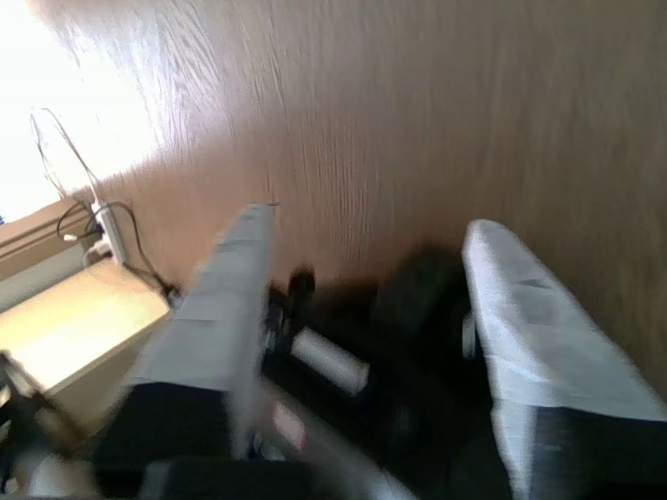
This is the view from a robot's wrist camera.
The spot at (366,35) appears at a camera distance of 44cm.
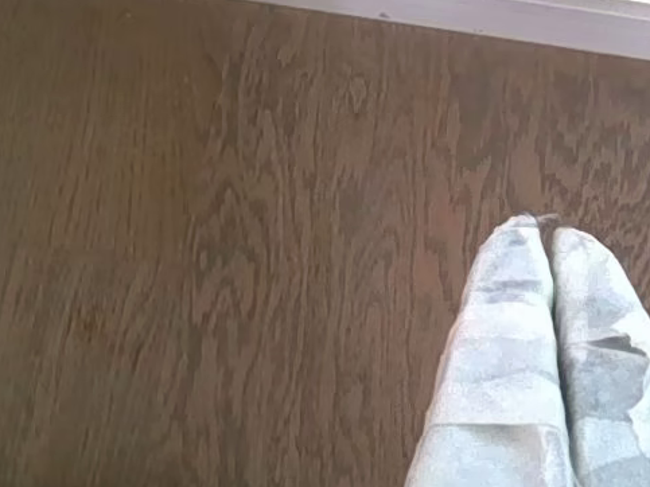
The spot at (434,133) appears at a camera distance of 66cm.
